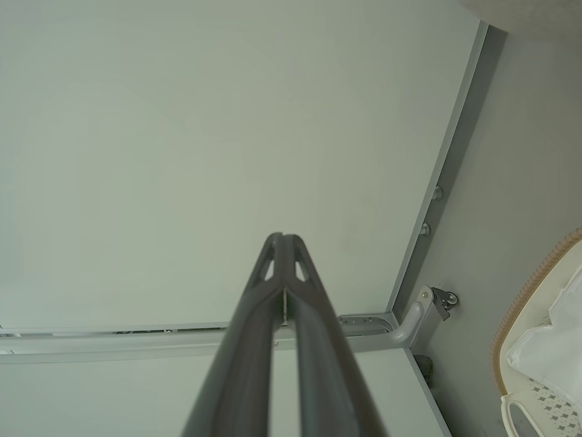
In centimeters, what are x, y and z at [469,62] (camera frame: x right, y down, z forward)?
(34.4, -30.0, 58.0)

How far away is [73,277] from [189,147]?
1.577 feet

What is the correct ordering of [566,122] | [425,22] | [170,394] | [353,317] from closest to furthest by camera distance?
1. [566,122]
2. [425,22]
3. [170,394]
4. [353,317]

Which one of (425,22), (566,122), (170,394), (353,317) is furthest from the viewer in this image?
(353,317)

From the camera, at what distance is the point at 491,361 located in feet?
1.440

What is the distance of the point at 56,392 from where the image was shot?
63.7 centimetres

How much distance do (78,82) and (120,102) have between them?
75 millimetres

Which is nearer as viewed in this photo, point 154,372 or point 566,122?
point 566,122

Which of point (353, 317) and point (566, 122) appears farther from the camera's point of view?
point (353, 317)

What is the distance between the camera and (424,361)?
2.775 ft

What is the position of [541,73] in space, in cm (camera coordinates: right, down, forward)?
(42.7, -24.7, 51.1)

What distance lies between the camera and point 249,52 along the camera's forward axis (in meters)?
0.528

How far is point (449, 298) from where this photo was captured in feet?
2.390

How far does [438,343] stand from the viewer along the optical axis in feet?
2.686

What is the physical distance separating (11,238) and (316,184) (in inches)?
28.47

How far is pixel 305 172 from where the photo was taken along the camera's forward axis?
66.8cm

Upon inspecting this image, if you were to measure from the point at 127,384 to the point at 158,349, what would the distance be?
0.337 feet

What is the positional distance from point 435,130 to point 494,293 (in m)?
0.360

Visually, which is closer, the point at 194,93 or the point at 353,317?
the point at 194,93

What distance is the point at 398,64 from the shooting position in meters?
0.567

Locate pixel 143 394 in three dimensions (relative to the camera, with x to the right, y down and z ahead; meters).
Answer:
(-0.340, 0.408, 0.659)

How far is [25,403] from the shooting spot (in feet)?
1.995

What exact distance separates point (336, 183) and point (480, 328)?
0.449 meters
